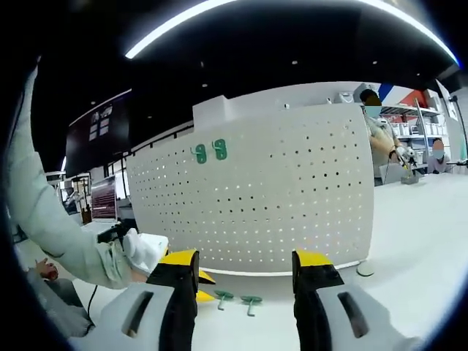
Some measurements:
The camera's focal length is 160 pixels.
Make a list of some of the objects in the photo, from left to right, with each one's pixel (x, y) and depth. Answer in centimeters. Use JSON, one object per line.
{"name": "green hook", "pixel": [199, 151], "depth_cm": 34.2}
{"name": "green hook", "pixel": [219, 146], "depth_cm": 32.7}
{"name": "green hook", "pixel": [223, 295], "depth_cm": 26.1}
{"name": "white pegboard", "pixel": [246, 194], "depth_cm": 32.2}
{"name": "green hook", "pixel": [249, 300], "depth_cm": 24.0}

